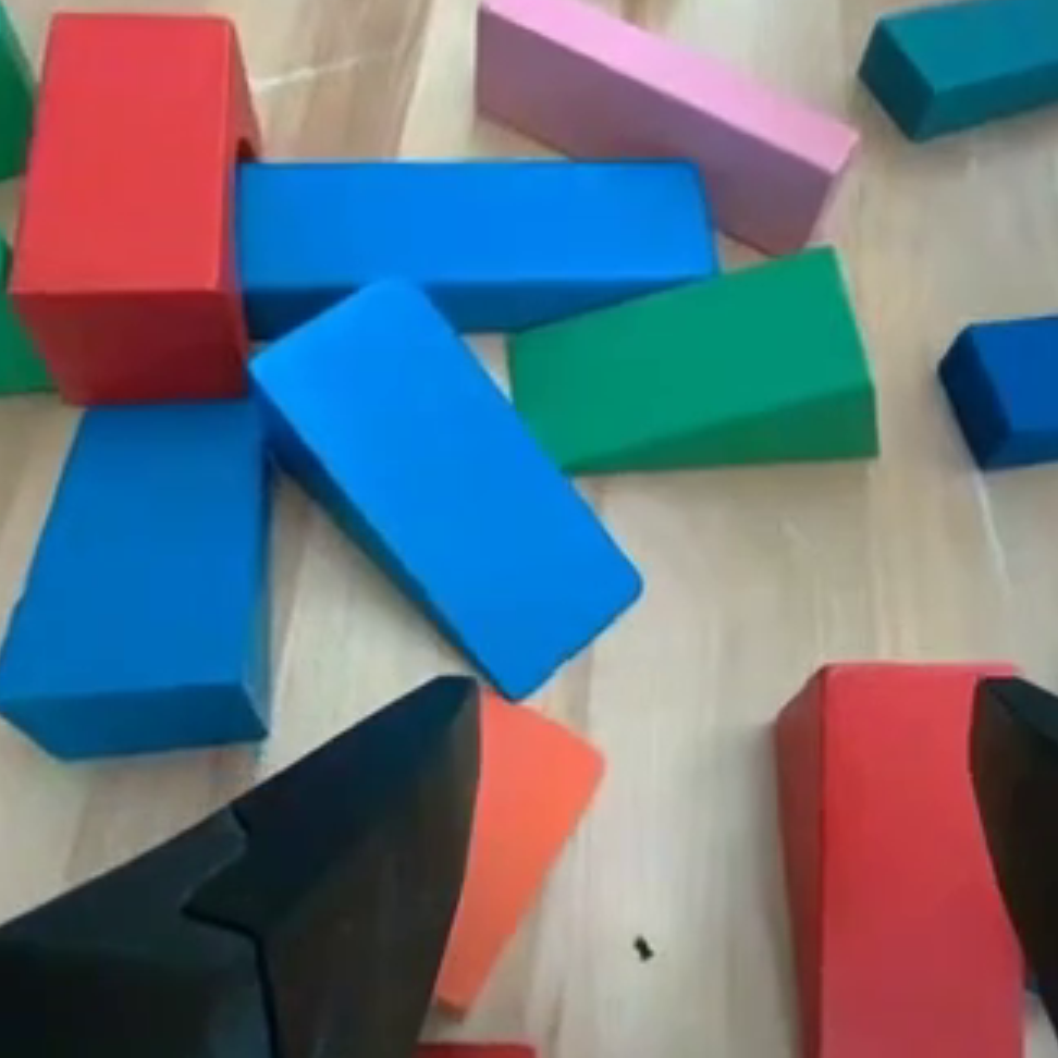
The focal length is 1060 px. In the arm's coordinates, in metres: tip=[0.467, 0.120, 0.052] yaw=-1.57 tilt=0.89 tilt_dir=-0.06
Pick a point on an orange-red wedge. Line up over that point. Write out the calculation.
Orange-red wedge: pixel (514, 808)
Going straight down, the gripper lands at: (674, 838)
Offset right in the picture ≈ -0.023 m
Offset up in the picture ≈ 0.001 m
Picture right, in the arm's axes = (cos(yaw), sin(yaw)) = (cos(-1.57), sin(-1.57)) = (0.001, -1.000)
Picture up, in the arm's axes = (-sin(yaw), cos(yaw)) = (1.000, 0.001)
Move = offset right · picture right + offset up · picture up = -0.023 · (0.001, -1.000) + 0.001 · (1.000, 0.001) = (0.001, 0.023) m
Target = tip + move = (0.467, 0.120) + (0.001, 0.023) = (0.468, 0.143) m
Length of the move = √(0.001² + 0.023²) = 0.023 m
Lined up to begin with (within 0.02 m)? 0.023 ≥ 0.02, so no
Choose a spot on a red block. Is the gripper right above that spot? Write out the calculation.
Red block: pixel (902, 873)
Going straight down, the gripper lands at: (674, 838)
Offset right in the picture ≈ 0.029 m
Offset up in the picture ≈ -0.008 m
Picture right, in the arm's axes = (cos(yaw), sin(yaw)) = (cos(-1.57), sin(-1.57)) = (0.001, -1.000)
Picture up, in the arm's axes = (-sin(yaw), cos(yaw)) = (1.000, 0.001)
Move = offset right · picture right + offset up · picture up = 0.029 · (0.001, -1.000) + (-0.008) · (1.000, 0.001) = (-0.008, -0.029) m
Target = tip + move = (0.467, 0.120) + (-0.008, -0.029) = (0.459, 0.091) m
Length of the move = √((-0.008)² + (-0.029)²) = 0.030 m
Lined up (within 0.02 m)? 0.030 ≥ 0.02, so no
